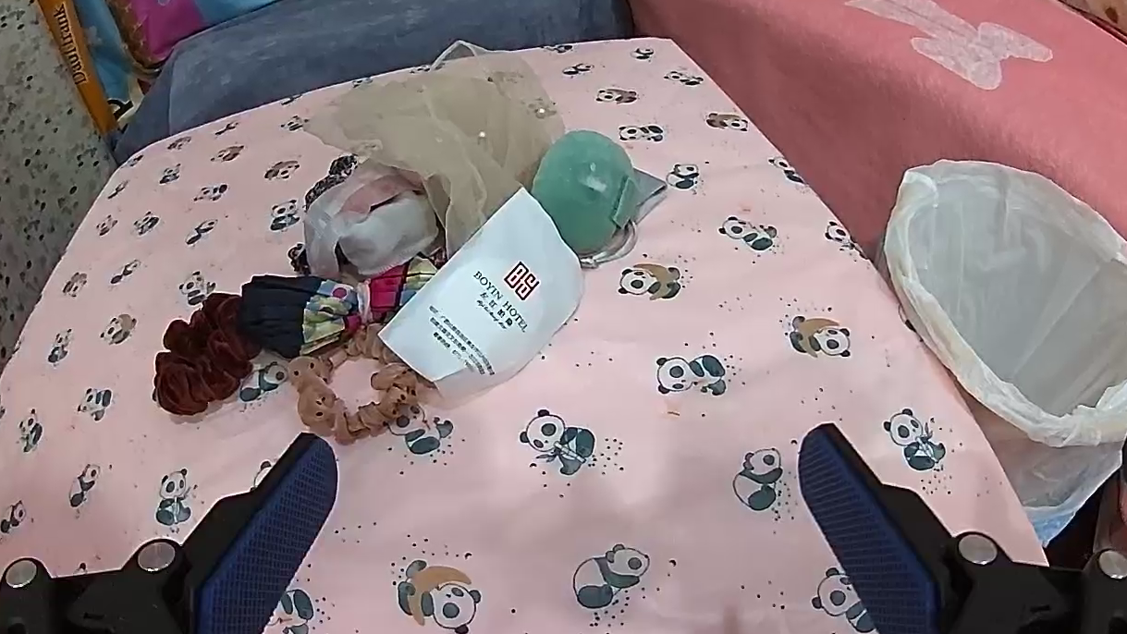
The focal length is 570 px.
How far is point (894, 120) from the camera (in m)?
0.483
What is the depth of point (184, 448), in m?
0.258
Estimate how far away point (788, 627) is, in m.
0.182
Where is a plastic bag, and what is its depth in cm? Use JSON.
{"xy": [1015, 280], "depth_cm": 38.9}
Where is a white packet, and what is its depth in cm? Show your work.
Location: (502, 297)
Edges: (449, 260), (540, 349)
Size in pixels = √((540 - 449)² + (349 - 260)²) = 127 px
Physical size ≈ 6.5 cm
Depth = focal length · physical size / size in pixels = 570 · 6.5 / 127 = 29.2 cm
